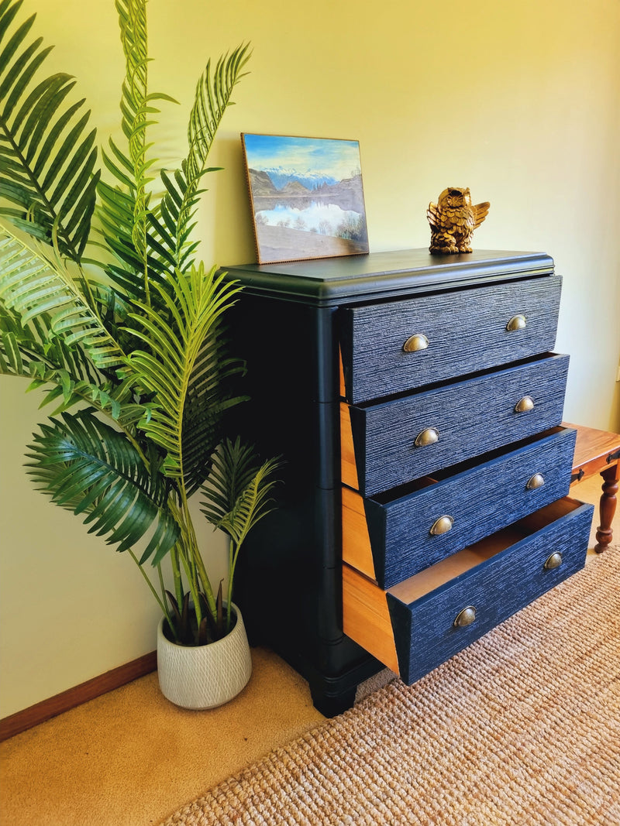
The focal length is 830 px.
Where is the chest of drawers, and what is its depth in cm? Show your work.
Position in the image: (403, 458)
Edges: (346, 706), (425, 254)
Apparent span = √((425 − 346)² + (706 − 254)²) = 459 px
Actual span ≈ 111.4 cm
Depth = focal length × actual span ÷ apparent span = 830 × 111.4 ÷ 459 = 201.4 cm
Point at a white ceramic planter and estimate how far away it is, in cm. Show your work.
Position in the image: (204, 668)
Edges: (160, 680), (249, 656)
Apparent span = √((249 − 160)² + (680 − 656)²) = 92 px
Actual span ≈ 24.2 cm
Depth = focal length × actual span ÷ apparent span = 830 × 24.2 ÷ 92 = 218.3 cm
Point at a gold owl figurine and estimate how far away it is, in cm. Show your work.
Position in the image: (454, 221)
Edges: (441, 255), (467, 188)
Apparent span = √((467 − 441)² + (255 − 188)²) = 72 px
Actual span ≈ 19.5 cm
Depth = focal length × actual span ÷ apparent span = 830 × 19.5 ÷ 72 = 224.8 cm
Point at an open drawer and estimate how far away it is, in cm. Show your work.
Position in the image: (466, 589)
Edges: (359, 643), (590, 522)
Apparent span = √((590 − 359)² + (643 − 522)²) = 261 px
Actual span ≈ 64.6 cm
Depth = focal length × actual span ÷ apparent span = 830 × 64.6 ÷ 261 = 205.4 cm
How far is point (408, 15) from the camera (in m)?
2.413
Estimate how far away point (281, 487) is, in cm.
209.3
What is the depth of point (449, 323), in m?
1.949
